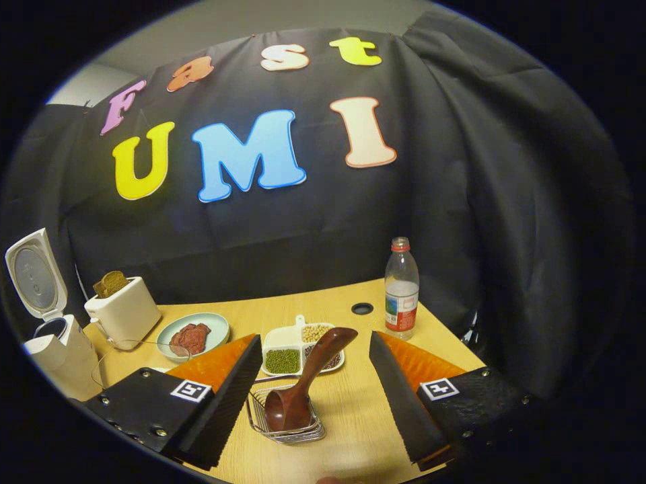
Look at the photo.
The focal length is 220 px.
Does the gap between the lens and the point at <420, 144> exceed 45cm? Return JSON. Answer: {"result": true}
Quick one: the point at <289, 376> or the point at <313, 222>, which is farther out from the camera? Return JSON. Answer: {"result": "point at <313, 222>"}
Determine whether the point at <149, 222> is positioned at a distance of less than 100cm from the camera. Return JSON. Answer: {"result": true}
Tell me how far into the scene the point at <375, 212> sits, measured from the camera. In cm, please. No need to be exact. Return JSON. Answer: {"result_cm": 67}
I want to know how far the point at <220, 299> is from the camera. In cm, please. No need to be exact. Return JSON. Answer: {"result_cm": 68}
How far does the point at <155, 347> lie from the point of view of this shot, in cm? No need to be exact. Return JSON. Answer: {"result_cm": 35}
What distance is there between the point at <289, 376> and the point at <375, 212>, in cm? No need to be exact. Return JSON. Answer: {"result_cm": 57}
